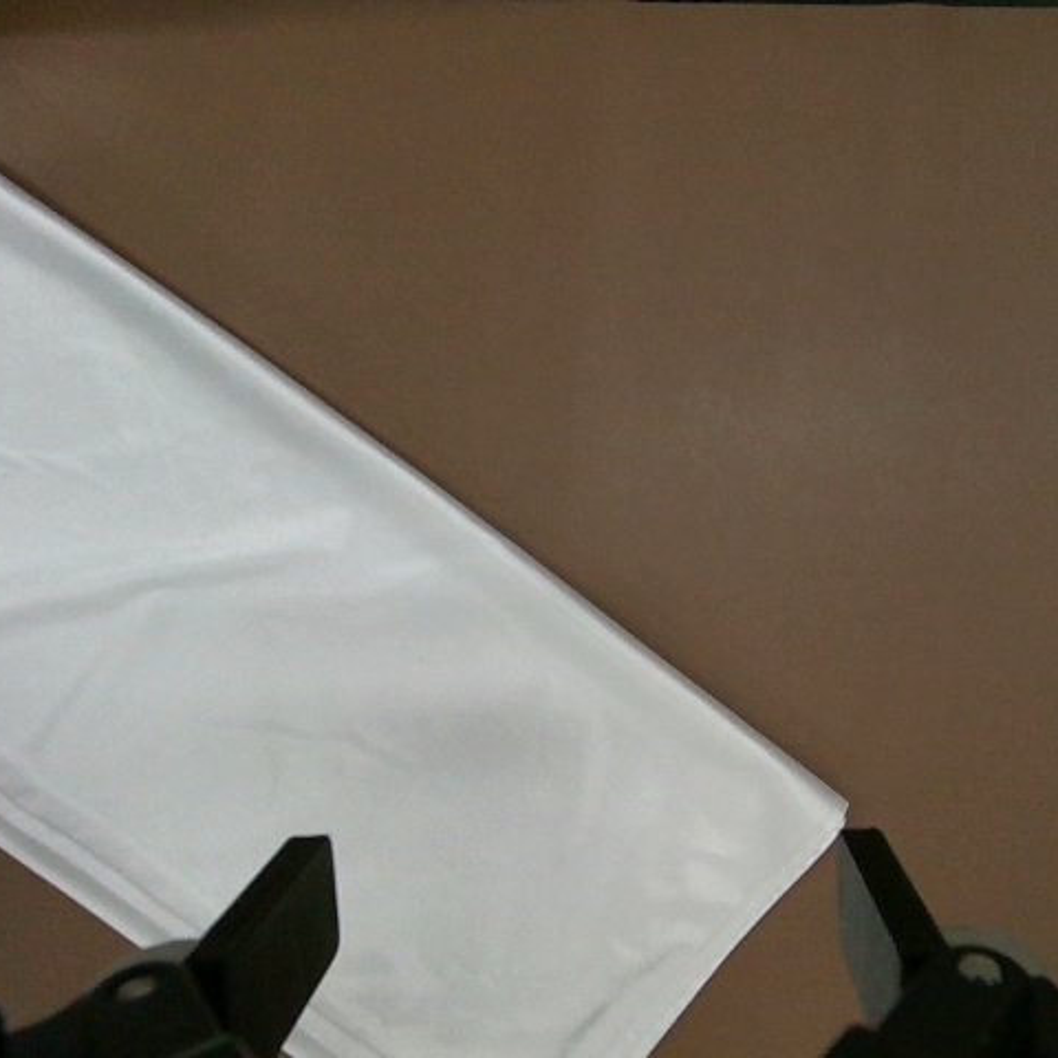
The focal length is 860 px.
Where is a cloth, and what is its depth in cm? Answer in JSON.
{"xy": [228, 633], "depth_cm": 56.4}
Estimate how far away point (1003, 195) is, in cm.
55.9
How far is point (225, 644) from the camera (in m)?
0.564
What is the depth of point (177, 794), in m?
0.565
